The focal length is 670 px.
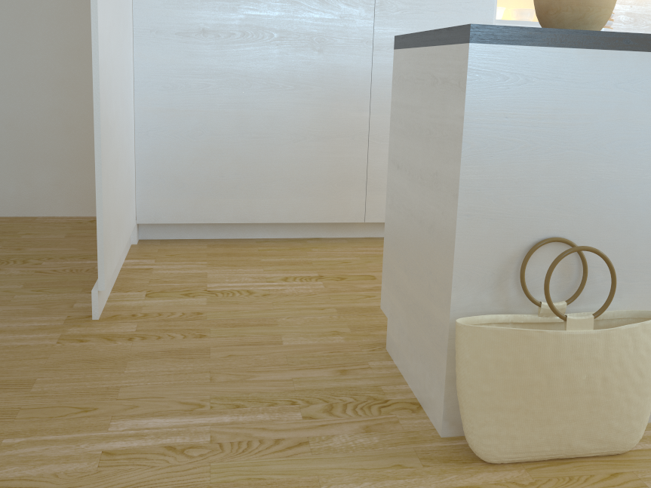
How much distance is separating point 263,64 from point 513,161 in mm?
1858

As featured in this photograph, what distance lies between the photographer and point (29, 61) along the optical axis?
3.44 m

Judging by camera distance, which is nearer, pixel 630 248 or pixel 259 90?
pixel 630 248

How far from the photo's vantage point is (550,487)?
1433 millimetres

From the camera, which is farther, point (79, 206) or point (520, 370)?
point (79, 206)

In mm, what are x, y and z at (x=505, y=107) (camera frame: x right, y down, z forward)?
(391, -297, 1427)

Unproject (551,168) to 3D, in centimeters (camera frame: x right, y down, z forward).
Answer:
(51, -17, 148)

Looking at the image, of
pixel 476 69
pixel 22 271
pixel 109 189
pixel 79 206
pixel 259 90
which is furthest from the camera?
pixel 79 206

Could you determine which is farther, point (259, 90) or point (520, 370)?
point (259, 90)

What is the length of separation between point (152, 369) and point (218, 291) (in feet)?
2.22

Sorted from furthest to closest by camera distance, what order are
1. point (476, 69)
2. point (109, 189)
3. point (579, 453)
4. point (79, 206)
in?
point (79, 206) > point (109, 189) > point (579, 453) > point (476, 69)

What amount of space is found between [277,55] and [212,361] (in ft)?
5.35

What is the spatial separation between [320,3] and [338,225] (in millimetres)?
1097

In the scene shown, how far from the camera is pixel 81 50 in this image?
11.4ft

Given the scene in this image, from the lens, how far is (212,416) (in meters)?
1.67

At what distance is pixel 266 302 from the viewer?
2.47 meters

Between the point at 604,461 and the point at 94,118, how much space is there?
1.71 m

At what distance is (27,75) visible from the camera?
136 inches

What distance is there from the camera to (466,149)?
144 centimetres

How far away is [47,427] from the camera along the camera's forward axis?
1605 millimetres

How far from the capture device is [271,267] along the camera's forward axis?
9.47ft

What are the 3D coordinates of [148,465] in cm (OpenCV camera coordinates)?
(-37, 47, 147)

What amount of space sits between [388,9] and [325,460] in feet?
7.39
